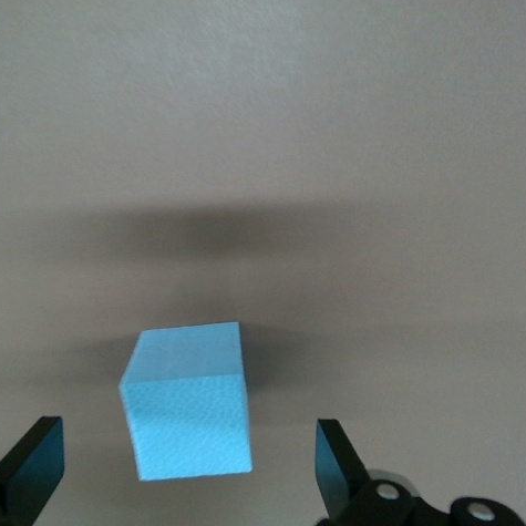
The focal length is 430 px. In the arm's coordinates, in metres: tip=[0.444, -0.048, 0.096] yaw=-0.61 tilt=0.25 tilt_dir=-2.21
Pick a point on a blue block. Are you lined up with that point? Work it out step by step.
Blue block: pixel (188, 415)
Spot straight below the gripper: (196, 374)
Offset right in the picture ≈ -0.003 m
Offset up in the picture ≈ -0.019 m
Picture right, in the arm's axes = (cos(yaw), sin(yaw)) = (cos(-0.61), sin(-0.61)) = (0.820, -0.573)
Picture up, in the arm's axes = (-sin(yaw), cos(yaw)) = (0.573, 0.820)
Move = offset right * picture right + offset up * picture up = -0.003 * (0.820, -0.573) + (-0.019) * (0.573, 0.820) = (-0.013, -0.014) m
New position = tip + move = (0.444, -0.048) + (-0.013, -0.014) = (0.431, -0.062) m
Length of the move = sqrt((-0.013)^2 + (-0.014)^2) = 0.019 m
Lined up (within 0.02 m)? 0.019 < 0.02, so yes
